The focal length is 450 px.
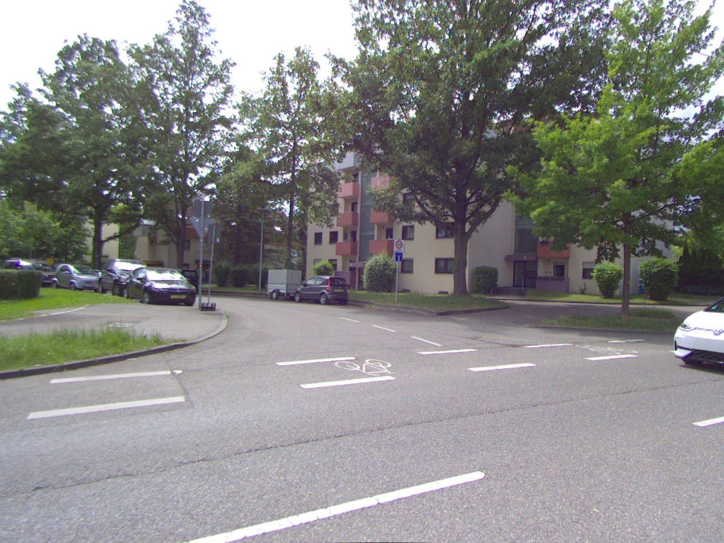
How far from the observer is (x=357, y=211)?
42605 millimetres

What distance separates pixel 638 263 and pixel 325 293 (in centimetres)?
2029

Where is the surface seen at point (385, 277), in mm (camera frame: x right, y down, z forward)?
(1944, 451, 35612)

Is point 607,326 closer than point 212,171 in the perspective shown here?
Yes

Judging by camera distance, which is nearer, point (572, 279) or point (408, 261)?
point (572, 279)

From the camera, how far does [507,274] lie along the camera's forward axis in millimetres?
36971

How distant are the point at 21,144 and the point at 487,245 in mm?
38319

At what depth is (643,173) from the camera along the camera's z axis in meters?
14.0

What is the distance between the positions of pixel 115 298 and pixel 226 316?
225 inches

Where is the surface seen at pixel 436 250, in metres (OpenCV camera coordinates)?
(5.98, -1.61, 35.25)

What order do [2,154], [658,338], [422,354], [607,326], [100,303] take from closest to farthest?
1. [422,354]
2. [658,338]
3. [607,326]
4. [100,303]
5. [2,154]

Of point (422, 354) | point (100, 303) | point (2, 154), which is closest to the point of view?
point (422, 354)

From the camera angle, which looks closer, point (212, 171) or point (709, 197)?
point (709, 197)

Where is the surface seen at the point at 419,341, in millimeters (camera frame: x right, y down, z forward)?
(1349, 1560, 10287)

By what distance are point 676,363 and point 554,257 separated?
28386 mm

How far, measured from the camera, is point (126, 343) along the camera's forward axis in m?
8.46

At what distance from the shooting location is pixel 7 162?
3850cm

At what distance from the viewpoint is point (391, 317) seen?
1526 cm

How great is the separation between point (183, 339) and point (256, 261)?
3135 cm

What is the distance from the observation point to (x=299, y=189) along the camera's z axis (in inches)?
1167

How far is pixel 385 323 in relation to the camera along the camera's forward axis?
13593mm

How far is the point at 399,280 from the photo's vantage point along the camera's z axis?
125 feet

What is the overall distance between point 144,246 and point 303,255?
67.1 feet
